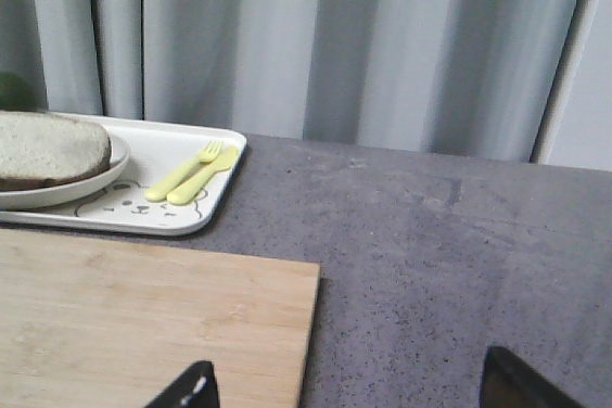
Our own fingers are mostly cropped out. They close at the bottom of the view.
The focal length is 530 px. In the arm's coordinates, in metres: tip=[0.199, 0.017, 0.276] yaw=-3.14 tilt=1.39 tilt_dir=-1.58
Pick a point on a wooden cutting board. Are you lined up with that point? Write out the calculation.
Wooden cutting board: pixel (104, 319)
Spot straight below the gripper: below the picture
Gap right in the picture ~ -0.157 m
Gap up in the picture ~ 0.201 m
Picture right, in the arm's axes = (cos(yaw), sin(yaw)) = (cos(-3.14), sin(-3.14)) = (-1.000, -0.002)
Picture up, in the arm's axes = (-sin(yaw), cos(yaw)) = (0.002, -1.000)
Move = gap right * picture right + gap up * picture up = -0.157 * (-1.000, -0.002) + 0.201 * (0.002, -1.000) = (0.157, -0.201) m
Goal = tip + move = (0.199, 0.017) + (0.157, -0.201) = (0.356, -0.184) m
Length of the move = sqrt(0.157**2 + (-0.201)**2) = 0.255 m
Lined up (within 0.02 m)? 0.255 >= 0.02, so no
